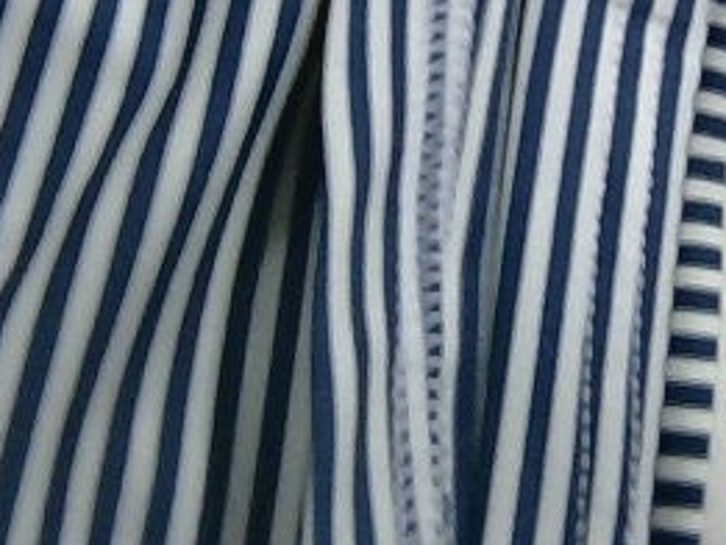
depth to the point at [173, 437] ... 0.161 meters
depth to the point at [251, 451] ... 0.164 meters
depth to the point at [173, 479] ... 0.161 meters
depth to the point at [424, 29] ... 0.167 meters
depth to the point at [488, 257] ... 0.169 meters
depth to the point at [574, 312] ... 0.169 meters
